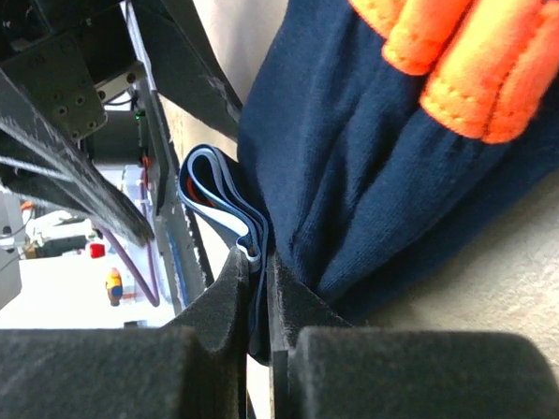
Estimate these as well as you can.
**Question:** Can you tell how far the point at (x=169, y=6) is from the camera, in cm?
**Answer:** About 17.1 centimetres.

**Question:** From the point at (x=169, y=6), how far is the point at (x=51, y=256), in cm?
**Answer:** It's about 244.7 centimetres.

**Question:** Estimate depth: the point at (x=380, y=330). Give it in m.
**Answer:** About 0.035 metres from the camera.

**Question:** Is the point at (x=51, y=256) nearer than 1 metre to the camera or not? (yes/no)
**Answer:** no

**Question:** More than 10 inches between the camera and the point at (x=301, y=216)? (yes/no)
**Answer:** no

